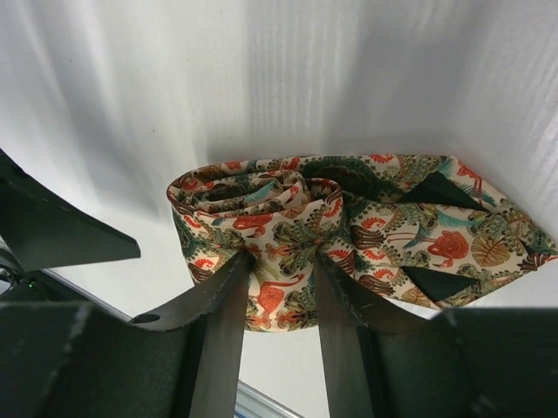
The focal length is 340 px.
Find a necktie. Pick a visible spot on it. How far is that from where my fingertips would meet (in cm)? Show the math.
Where the fingertips would meet: at (280, 250), depth ≈ 14.9 cm
Necktie: at (413, 225), depth ≈ 14.3 cm
Ahead = object depth - fingertip depth = 14.3 - 14.9 = -0.6 cm
Right of the fingertips ≈ 5.6 cm
Down from the fingertips ≈ -1.1 cm
Straight-line distance = sqrt(ahead^2 + right^2 + down^2) = sqrt((-0.6)^2 + 5.6^2 + (-1.1)^2) = 5.7 cm
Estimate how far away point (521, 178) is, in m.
0.123
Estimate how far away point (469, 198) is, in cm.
13.2
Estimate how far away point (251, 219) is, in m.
0.137
